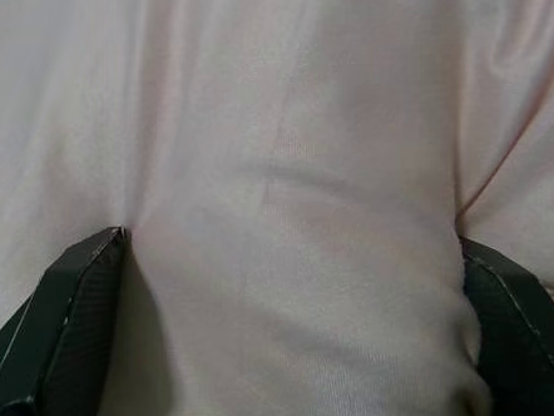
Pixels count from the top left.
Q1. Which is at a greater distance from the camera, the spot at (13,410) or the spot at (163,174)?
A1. The spot at (163,174).

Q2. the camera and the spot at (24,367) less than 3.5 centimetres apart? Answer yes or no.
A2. No.

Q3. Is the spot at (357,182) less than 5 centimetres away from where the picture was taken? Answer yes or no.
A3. No.

